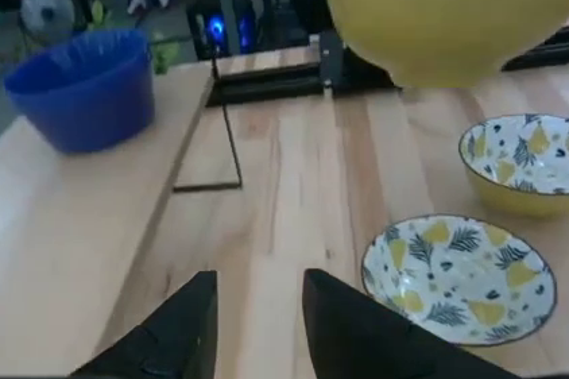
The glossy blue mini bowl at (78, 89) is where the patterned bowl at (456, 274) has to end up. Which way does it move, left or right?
left
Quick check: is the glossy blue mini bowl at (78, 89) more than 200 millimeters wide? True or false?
false
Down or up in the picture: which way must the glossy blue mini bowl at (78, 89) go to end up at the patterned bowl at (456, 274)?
down
